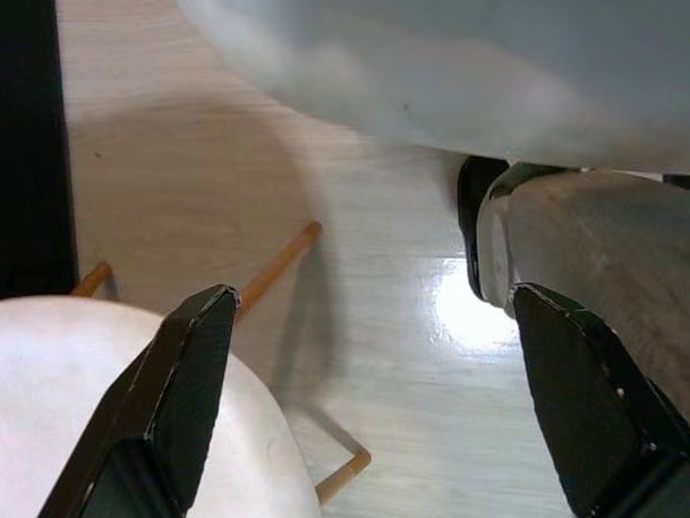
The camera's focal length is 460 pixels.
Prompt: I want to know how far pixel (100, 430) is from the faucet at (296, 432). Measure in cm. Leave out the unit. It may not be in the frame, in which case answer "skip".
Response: skip

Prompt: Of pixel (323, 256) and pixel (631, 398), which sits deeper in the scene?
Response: pixel (323, 256)

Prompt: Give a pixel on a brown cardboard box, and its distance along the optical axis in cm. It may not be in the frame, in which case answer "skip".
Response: skip

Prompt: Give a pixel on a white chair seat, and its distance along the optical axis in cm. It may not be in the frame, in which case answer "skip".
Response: (35, 393), 31.9 centimetres

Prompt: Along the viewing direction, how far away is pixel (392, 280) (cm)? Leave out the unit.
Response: 65.1

